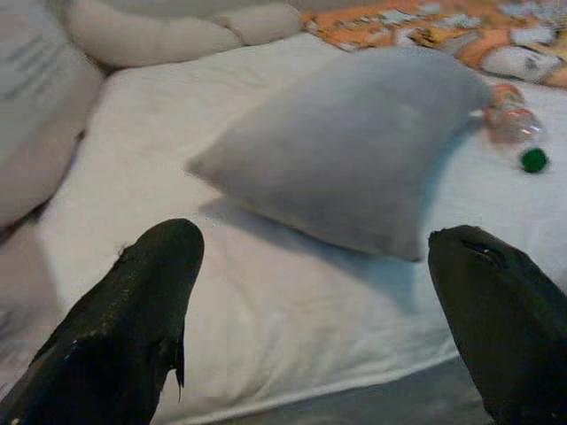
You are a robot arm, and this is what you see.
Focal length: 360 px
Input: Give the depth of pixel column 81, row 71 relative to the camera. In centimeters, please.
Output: roughly 91.8 cm
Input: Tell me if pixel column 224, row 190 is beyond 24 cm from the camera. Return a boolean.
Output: true
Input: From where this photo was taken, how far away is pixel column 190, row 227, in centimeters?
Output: roughly 9.8 cm
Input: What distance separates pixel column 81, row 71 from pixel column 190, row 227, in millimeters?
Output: roughly 1028 mm
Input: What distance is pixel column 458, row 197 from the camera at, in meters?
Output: roughly 0.468 m
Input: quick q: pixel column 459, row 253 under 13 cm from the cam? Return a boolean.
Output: true
